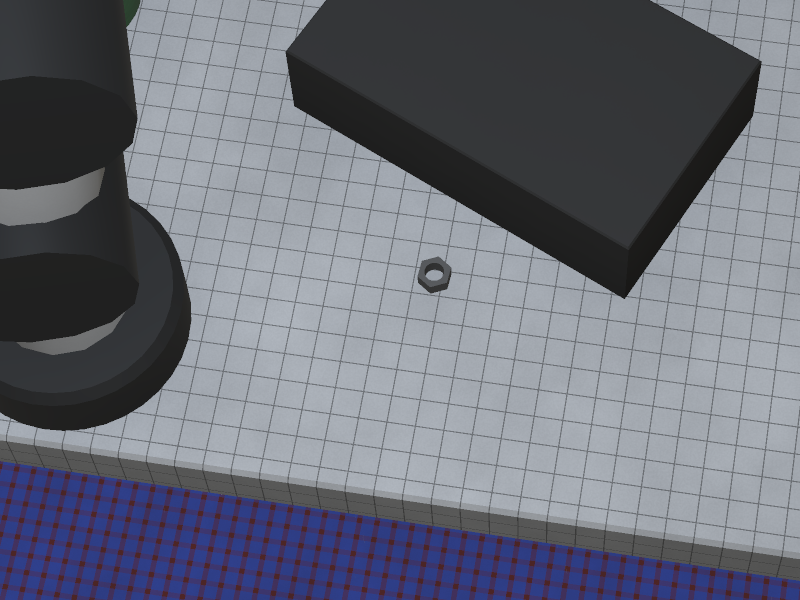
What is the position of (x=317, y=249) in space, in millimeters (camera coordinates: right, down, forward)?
(-35, -22, 1135)

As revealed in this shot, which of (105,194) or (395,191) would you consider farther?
(395,191)

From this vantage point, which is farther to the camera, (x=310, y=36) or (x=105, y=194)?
(x=310, y=36)

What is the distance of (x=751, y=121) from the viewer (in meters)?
1.15

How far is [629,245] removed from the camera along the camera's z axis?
3.529 feet

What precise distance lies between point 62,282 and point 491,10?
239mm

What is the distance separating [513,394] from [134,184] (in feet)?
0.63

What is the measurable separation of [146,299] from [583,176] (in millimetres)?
186

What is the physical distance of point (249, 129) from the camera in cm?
116.1

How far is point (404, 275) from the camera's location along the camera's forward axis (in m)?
1.13

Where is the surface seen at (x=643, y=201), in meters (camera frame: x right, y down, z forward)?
(0.099, -0.040, 1.083)

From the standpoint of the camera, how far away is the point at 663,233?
3.667 ft

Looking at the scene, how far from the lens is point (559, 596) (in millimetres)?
2011

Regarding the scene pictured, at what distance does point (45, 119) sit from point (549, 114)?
28.3 centimetres

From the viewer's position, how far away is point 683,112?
3.608 ft

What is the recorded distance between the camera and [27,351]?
1.08 meters

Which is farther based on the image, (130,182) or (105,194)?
(130,182)
